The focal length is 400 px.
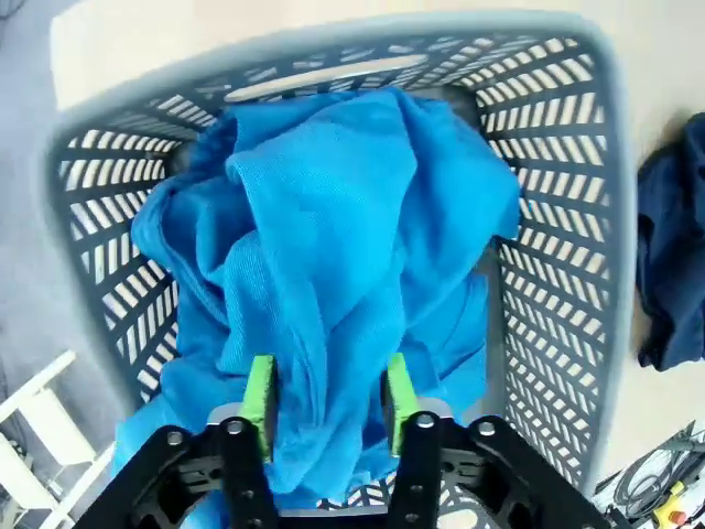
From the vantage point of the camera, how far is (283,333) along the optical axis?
0.144m

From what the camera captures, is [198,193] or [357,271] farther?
[198,193]

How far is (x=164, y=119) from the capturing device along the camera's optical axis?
0.144 meters

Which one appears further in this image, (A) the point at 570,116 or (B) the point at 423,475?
(A) the point at 570,116

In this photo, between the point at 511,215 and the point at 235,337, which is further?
the point at 511,215

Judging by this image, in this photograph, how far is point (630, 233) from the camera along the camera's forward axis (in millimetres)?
140

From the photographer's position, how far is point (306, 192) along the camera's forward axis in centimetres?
11.8

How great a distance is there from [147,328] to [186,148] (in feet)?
0.372

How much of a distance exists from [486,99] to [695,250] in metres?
0.224

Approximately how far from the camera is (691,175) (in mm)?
232

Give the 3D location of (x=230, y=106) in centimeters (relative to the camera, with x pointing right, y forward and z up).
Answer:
(-5.3, 15.8, 6.9)

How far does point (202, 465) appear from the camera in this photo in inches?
3.57

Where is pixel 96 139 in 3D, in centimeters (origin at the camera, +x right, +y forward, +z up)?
(-9.8, 12.5, 4.8)

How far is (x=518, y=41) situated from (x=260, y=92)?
10.4 cm

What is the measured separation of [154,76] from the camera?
0.102 meters

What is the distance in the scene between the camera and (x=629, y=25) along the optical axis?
0.231 meters

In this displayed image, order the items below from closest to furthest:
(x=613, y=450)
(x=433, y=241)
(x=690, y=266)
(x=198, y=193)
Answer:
(x=198, y=193)
(x=433, y=241)
(x=690, y=266)
(x=613, y=450)

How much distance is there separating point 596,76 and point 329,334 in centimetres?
14.6

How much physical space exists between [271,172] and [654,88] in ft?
1.127

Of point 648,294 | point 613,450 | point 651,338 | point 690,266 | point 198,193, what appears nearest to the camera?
point 198,193

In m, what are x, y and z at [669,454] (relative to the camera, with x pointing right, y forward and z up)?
(0.755, 0.649, -0.451)

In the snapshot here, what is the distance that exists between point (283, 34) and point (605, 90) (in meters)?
0.123

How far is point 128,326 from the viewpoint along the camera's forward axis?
14.7 cm
